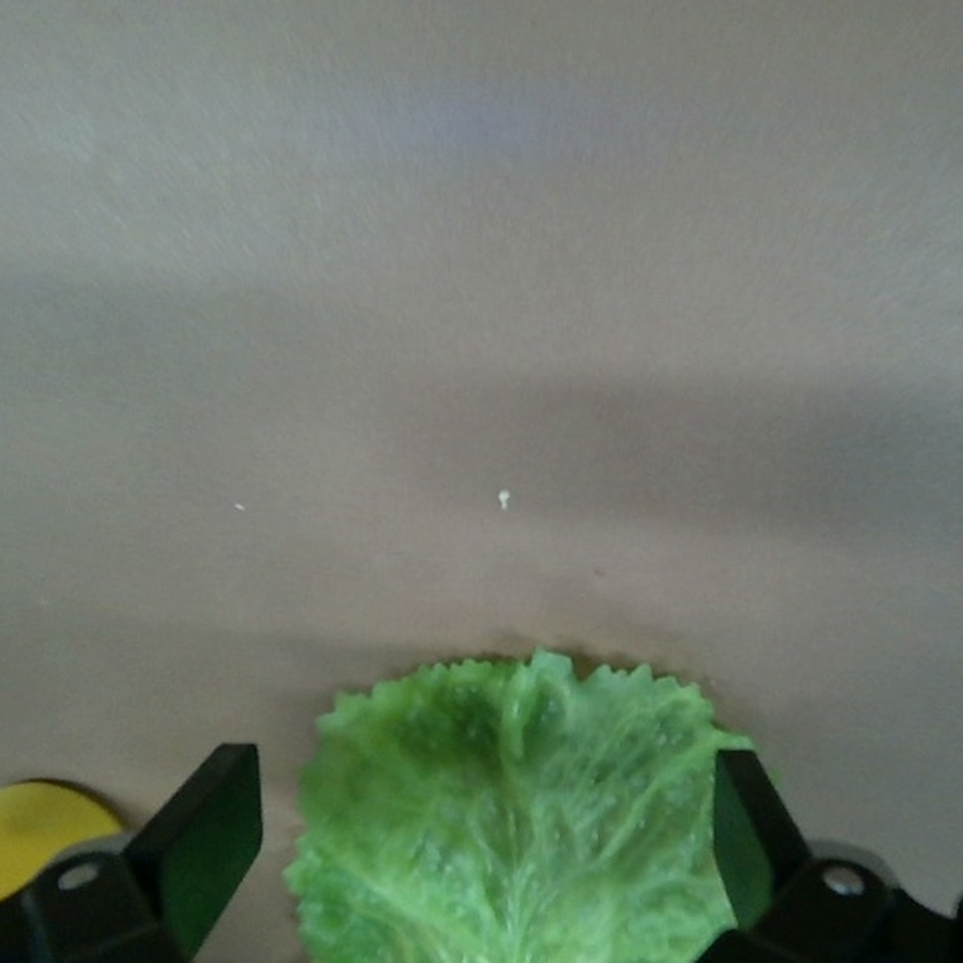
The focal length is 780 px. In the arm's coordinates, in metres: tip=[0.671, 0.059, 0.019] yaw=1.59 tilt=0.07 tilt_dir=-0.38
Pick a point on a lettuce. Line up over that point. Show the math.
Lettuce: at (506, 811)
Going straight down, the gripper lands at: (497, 742)
Error right in the picture: about 0.003 m
Error up in the picture: about -0.015 m
Picture right, in the arm's axes = (cos(yaw), sin(yaw)) = (cos(1.59), sin(1.59)) = (-0.019, 1.000)
Picture up, in the arm's axes = (-sin(yaw), cos(yaw)) = (-1.000, -0.019)
Move = error right * picture right + error up * picture up = 0.003 * (-0.019, 1.000) + (-0.015) * (-1.000, -0.019) = (0.015, 0.003) m
New position = tip + move = (0.671, 0.059) + (0.015, 0.003) = (0.686, 0.062) m
Distance to move = sqrt(0.015^2 + 0.003^2) = 0.015 m
Lined up already (within 0.02 m)? 0.015 < 0.02, so yes
